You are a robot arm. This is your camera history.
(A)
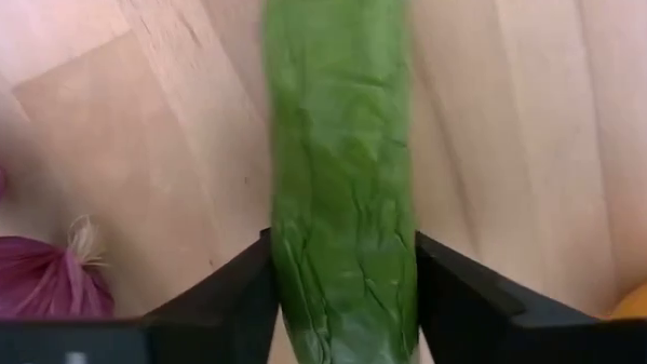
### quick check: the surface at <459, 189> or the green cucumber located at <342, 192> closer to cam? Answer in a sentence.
It's the green cucumber located at <342, 192>.

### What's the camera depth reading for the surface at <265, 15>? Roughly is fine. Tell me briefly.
Looks like 8 cm.

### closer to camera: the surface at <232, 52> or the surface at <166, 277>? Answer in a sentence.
The nearer one is the surface at <232, 52>.

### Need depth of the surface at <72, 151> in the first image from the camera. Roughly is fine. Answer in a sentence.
Its depth is about 11 cm.

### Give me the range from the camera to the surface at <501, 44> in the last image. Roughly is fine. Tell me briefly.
Approximately 9 cm.

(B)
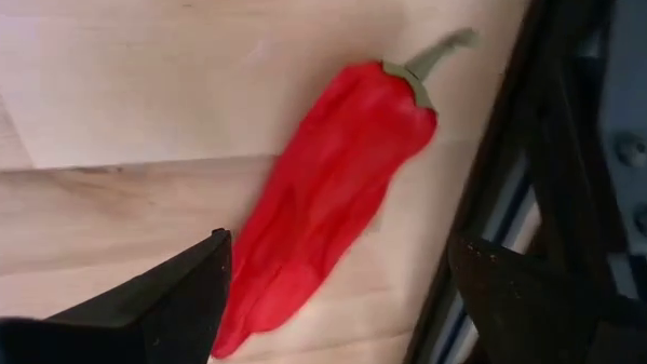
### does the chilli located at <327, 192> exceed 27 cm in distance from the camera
no

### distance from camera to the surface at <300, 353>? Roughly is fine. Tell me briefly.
21 cm.

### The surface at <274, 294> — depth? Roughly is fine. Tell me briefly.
13 cm from the camera.

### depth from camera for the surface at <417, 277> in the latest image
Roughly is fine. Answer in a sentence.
That's 19 cm.

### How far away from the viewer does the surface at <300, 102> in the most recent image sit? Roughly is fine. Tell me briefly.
About 12 cm.

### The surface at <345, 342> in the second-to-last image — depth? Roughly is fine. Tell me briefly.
Roughly 8 cm from the viewpoint.

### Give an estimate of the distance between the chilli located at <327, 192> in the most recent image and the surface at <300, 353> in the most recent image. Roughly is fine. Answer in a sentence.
They're about 15 cm apart.

